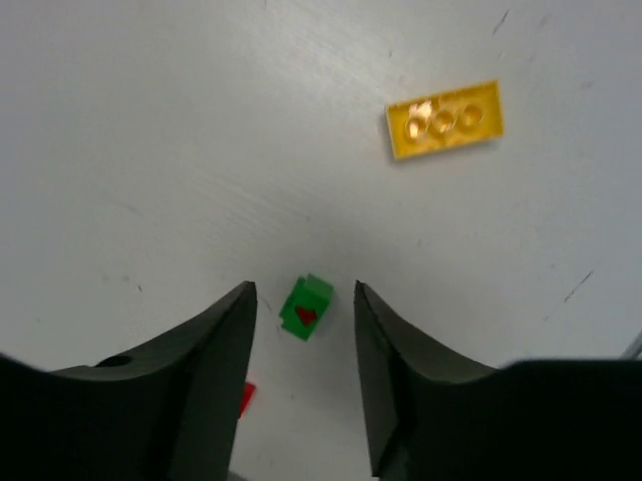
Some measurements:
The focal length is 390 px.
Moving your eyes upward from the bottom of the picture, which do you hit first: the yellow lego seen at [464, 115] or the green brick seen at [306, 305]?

The green brick

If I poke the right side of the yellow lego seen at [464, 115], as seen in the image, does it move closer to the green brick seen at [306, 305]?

Yes

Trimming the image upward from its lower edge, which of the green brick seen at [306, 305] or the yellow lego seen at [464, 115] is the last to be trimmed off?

The yellow lego

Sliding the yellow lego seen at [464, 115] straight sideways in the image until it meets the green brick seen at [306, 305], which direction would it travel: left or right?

Left

